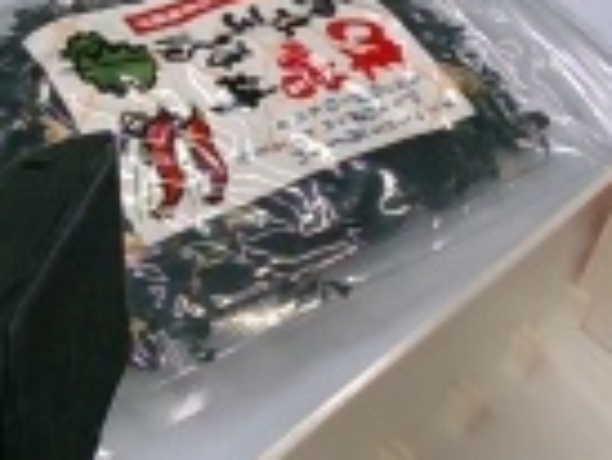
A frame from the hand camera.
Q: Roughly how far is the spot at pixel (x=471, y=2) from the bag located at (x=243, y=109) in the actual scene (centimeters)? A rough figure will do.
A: 11 centimeters
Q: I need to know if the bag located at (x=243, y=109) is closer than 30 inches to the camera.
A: yes
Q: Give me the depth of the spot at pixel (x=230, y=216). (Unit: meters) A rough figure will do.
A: 0.28 meters
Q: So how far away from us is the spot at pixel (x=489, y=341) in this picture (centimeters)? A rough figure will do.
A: 25 centimeters
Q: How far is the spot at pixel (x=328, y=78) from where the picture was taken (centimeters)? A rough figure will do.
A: 32 centimeters
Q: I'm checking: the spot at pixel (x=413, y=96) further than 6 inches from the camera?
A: yes
